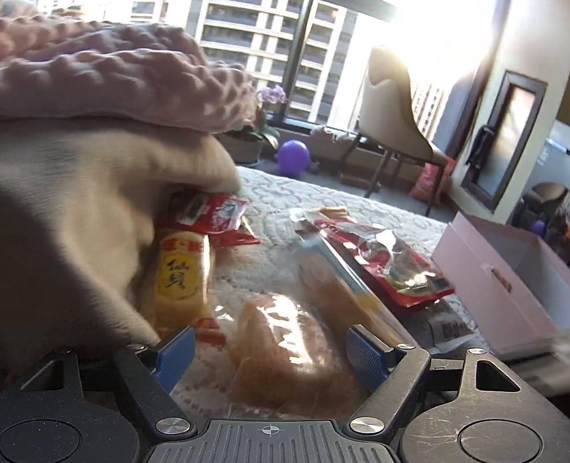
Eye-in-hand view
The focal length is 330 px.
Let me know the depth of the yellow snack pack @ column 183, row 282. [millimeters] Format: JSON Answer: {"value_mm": 201}
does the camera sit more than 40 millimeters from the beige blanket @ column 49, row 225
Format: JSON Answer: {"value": true}
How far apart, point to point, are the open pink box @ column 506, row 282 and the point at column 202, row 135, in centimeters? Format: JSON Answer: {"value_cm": 28.9}
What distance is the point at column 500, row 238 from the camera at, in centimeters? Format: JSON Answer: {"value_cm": 39.0}
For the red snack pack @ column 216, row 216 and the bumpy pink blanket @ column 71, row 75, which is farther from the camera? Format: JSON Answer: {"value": "red snack pack"}
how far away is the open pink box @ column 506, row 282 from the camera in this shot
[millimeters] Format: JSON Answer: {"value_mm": 250}
